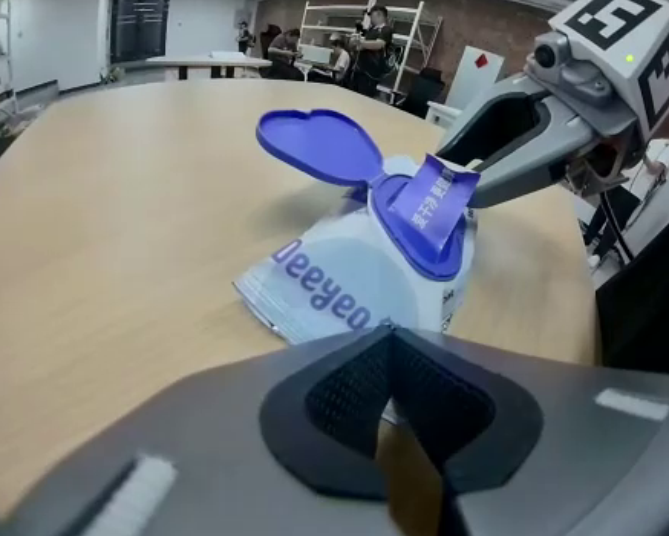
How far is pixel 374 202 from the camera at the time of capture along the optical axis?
126mm

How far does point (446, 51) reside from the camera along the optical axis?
2319 millimetres

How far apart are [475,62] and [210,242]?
135.38 inches

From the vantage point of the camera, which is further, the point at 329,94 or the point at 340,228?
the point at 329,94

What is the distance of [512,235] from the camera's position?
0.229 m

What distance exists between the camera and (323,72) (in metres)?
2.943

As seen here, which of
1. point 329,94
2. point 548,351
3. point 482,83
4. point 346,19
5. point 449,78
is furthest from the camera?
point 346,19

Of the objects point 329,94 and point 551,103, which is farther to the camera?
point 329,94

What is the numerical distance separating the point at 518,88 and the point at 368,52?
2.973 metres

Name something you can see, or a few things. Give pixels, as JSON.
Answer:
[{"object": "pack", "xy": [346, 281]}]

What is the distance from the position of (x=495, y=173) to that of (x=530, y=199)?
1.136ft

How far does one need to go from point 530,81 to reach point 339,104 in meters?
0.565

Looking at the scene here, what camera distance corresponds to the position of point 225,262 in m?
0.158

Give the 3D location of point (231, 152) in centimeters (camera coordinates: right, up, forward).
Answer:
(-13.4, 13.7, 26.2)

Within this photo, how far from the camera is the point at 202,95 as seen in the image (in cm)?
43.2

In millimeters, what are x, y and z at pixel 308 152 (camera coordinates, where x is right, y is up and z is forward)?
(-20, 75, 140)

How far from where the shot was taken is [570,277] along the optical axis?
0.611 feet

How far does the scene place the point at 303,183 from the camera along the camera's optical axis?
0.237 metres
